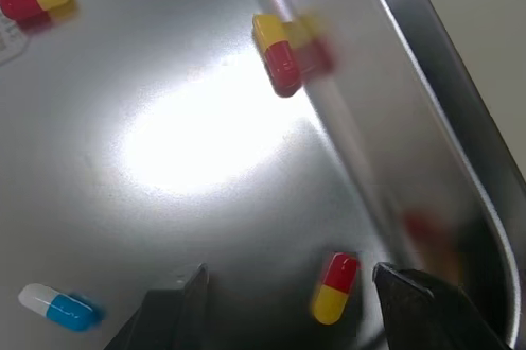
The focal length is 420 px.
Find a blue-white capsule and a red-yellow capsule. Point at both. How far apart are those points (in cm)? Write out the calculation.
Blue-white capsule: pixel (71, 314), depth ≈ 11.3 cm
Red-yellow capsule: pixel (331, 298), depth ≈ 11.4 cm
Offset in the image plane ≈ 7.1 cm
Depth offset = 11.4 − 11.3 = 0.1 cm
Total distance = √(offset in the image plane² + depth offset²) = √(7.1² + 0.1²) = 7.1 cm
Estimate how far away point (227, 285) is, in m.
0.116
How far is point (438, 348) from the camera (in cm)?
7.5
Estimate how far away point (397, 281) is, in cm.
10.1
